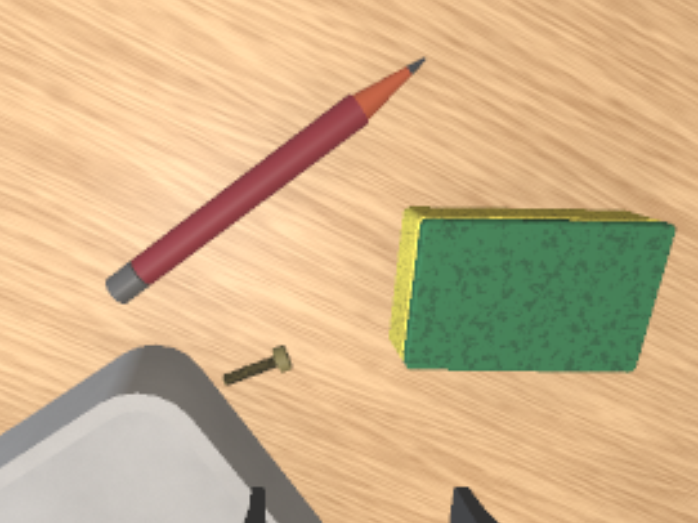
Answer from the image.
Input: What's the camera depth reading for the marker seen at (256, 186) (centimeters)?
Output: 22 centimeters
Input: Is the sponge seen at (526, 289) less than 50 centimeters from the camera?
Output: yes
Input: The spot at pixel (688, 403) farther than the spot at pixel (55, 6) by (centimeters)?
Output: 9 centimeters
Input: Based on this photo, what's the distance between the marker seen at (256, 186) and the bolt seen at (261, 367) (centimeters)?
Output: 8 centimeters
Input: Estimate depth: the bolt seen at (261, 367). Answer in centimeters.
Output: 24 centimeters
